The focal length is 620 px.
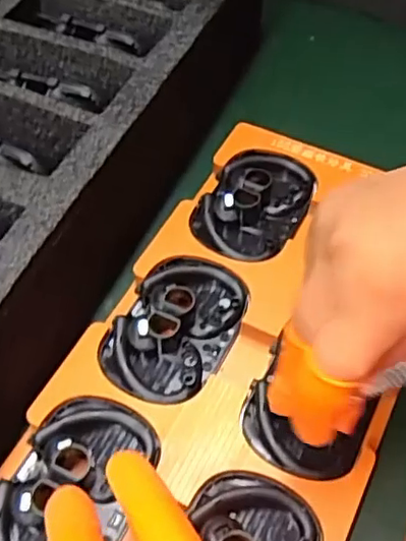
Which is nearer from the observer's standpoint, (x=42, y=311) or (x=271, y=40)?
(x=42, y=311)

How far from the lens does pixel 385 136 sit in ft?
1.620

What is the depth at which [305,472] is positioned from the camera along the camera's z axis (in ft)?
0.913

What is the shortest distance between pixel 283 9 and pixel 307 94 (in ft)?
0.254

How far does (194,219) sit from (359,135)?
0.195 m

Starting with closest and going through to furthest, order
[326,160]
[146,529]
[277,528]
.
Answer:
[146,529] → [277,528] → [326,160]

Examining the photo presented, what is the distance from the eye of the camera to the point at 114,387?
302 millimetres

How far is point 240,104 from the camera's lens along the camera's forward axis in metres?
0.513

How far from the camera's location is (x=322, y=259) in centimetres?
23.1

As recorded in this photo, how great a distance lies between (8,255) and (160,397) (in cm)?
9.8

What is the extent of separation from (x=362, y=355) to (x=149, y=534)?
0.095m

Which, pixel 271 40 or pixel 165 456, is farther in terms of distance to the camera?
pixel 271 40

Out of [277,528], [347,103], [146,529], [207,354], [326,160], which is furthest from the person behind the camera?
[347,103]

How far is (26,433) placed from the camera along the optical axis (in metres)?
0.292

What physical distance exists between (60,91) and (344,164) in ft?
0.580

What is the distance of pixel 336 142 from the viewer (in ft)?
1.653

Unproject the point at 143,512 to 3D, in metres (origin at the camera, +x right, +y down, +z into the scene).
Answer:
(-0.021, 0.085, 0.214)

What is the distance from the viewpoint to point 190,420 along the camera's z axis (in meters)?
0.293

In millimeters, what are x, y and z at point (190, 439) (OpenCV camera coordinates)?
(-6, 79, 286)

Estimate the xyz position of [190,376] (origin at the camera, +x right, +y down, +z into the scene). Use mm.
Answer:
(-6, 53, 307)

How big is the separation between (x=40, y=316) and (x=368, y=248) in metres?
0.156

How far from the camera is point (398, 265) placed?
0.211m
